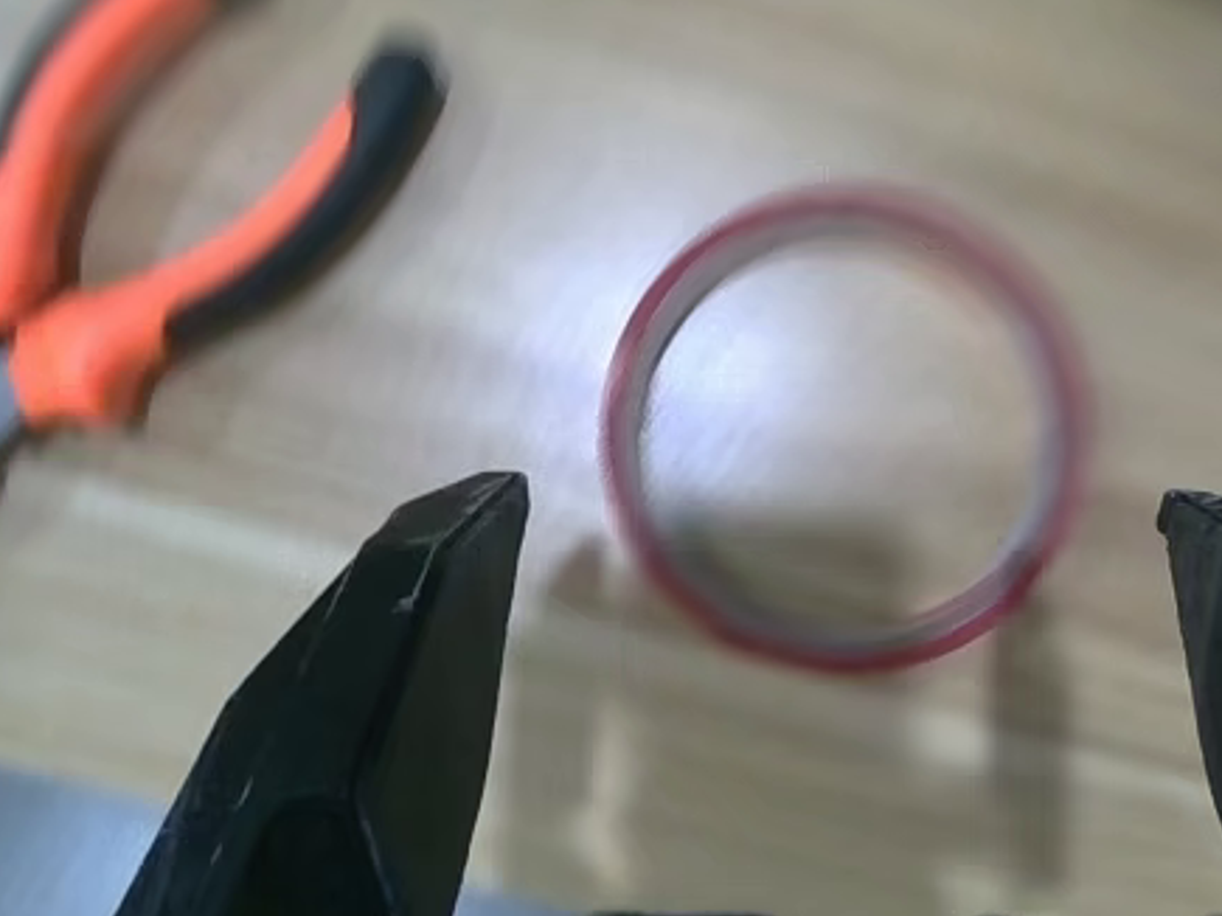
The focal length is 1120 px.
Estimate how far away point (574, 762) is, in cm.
20.5
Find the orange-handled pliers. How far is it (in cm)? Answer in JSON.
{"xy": [15, 349], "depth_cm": 19.5}
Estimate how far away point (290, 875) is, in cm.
7.6
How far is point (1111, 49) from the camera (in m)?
0.214
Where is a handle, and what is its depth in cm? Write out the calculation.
Pixel: (88, 355)
Opposite edges: (23, 412), (441, 89)
Apparent size = sqrt((441 - 23)^2 + (412 - 89)^2) = 528 px
Actual size ≈ 9.3 cm
Depth = focal length * actual size / apparent size = 1120 * 9.3 / 528 = 19.7 cm
